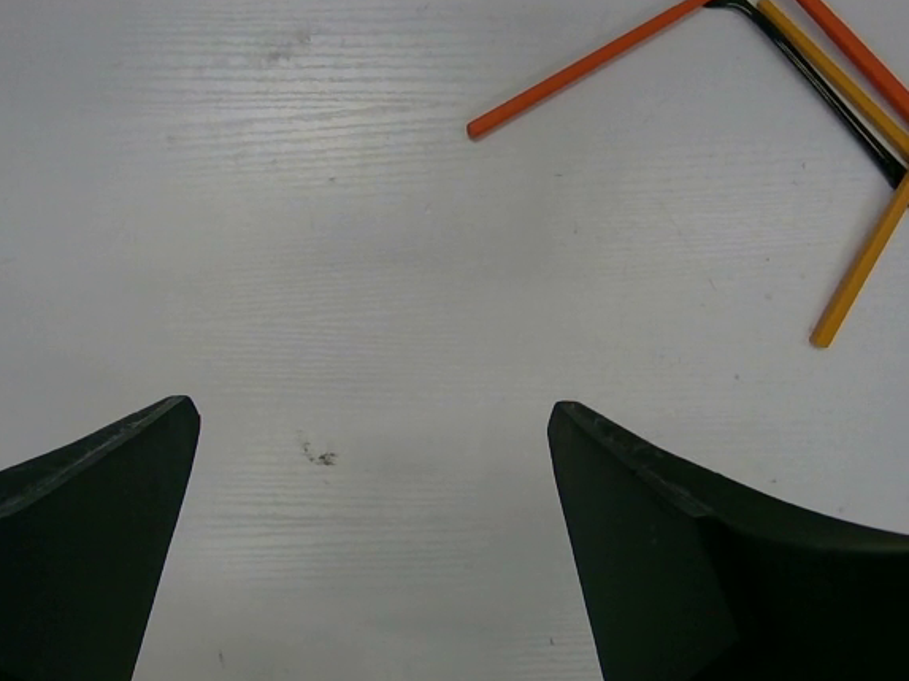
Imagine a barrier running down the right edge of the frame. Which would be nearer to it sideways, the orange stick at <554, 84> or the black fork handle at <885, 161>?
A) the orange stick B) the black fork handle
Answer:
B
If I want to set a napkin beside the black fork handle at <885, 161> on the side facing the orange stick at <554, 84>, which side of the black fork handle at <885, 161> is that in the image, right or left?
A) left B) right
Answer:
A
